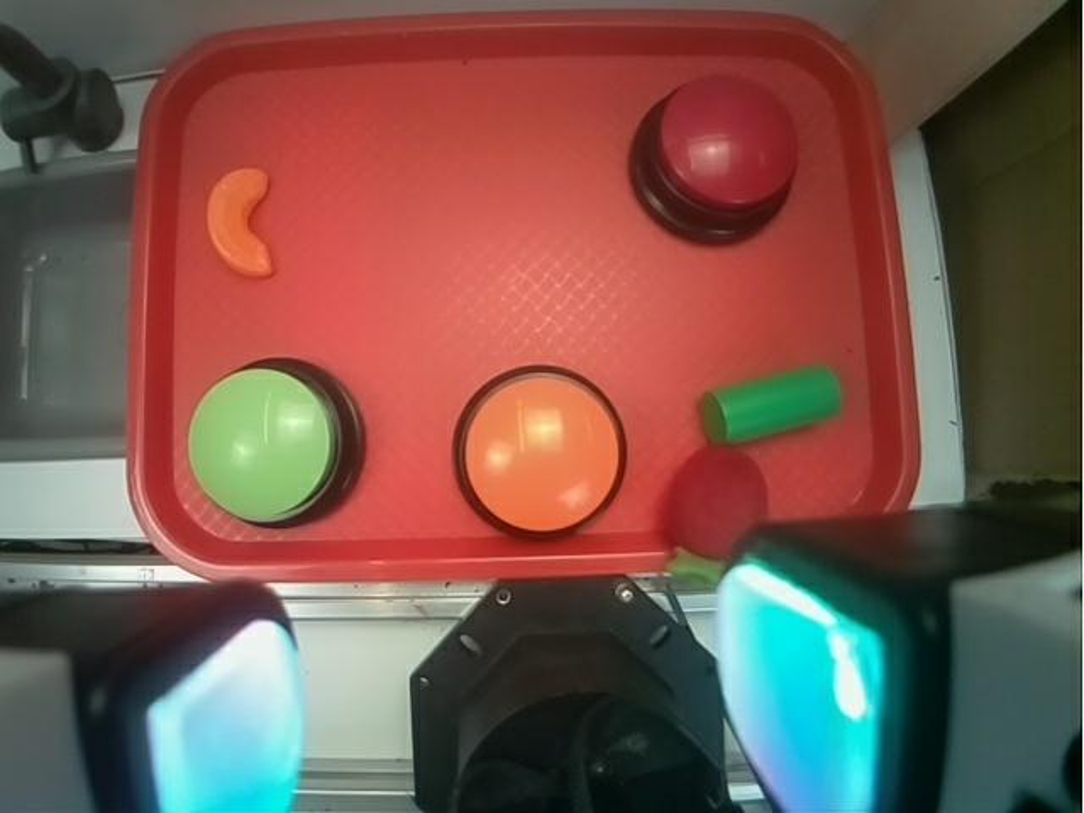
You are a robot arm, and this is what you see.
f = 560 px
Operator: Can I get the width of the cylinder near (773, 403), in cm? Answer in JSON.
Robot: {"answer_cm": 3}
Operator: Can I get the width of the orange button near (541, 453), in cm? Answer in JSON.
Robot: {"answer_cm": 9}
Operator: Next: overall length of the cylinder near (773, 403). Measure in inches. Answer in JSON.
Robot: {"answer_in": 3}
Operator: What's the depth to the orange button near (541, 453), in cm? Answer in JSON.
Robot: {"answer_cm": 28}
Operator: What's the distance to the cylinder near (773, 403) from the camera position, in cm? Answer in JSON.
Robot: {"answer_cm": 28}
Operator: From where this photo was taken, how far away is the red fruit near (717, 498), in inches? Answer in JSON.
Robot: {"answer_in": 10}
